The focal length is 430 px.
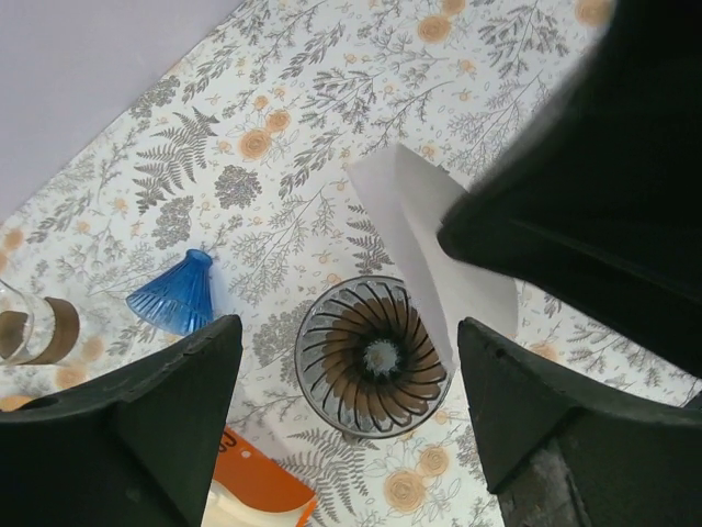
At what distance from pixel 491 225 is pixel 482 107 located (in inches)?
17.24

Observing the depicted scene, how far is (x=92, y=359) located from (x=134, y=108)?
1.101 ft

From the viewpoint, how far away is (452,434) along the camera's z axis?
42.4 centimetres

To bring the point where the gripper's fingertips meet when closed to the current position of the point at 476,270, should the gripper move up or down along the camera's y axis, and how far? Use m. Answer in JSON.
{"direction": "up", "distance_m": 0.018}

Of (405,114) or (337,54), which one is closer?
(405,114)

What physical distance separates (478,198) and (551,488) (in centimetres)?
6.3

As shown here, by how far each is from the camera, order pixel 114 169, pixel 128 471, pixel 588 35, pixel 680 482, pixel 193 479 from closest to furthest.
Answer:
pixel 680 482 → pixel 128 471 → pixel 193 479 → pixel 588 35 → pixel 114 169

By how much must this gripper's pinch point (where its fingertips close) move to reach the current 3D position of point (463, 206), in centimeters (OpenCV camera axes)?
(3.1, -3.5, -3.6)

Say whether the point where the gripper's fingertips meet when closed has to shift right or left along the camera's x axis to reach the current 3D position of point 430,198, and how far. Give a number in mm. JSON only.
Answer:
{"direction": "right", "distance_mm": 26}

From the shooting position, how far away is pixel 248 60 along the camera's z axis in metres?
0.562

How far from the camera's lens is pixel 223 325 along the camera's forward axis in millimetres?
129

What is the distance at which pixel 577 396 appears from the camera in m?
0.077

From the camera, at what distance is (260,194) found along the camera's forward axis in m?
0.517

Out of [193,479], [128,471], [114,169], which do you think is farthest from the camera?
[114,169]

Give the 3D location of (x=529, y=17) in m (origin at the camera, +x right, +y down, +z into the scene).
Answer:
(0.211, -0.299, 0.505)

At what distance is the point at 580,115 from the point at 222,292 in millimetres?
474

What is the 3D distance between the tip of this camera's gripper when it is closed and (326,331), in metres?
0.174

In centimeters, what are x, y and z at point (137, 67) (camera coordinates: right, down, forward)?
(-28.0, -26.0, 55.1)

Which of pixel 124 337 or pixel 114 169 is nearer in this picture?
pixel 124 337

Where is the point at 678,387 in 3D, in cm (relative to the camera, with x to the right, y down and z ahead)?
(30.6, 11.2, 39.8)

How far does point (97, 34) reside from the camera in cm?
48.7

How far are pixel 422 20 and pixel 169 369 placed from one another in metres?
0.562

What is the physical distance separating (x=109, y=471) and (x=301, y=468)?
1.354 ft

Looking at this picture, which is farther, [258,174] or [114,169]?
[114,169]

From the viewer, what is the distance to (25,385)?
20.37 inches

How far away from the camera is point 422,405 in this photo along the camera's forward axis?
0.309m

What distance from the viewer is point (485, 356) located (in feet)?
0.381
